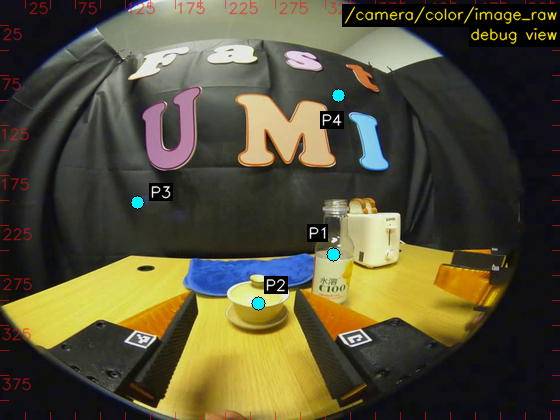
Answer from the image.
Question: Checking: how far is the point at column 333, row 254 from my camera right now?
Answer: approx. 24.5 cm

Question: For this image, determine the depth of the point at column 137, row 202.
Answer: approx. 50.8 cm

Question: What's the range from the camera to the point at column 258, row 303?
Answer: approx. 20.6 cm

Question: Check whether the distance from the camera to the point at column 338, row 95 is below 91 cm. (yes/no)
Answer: yes

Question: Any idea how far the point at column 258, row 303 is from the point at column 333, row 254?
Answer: approx. 12.4 cm

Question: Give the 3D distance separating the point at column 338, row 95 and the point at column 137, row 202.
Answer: approx. 94.4 cm

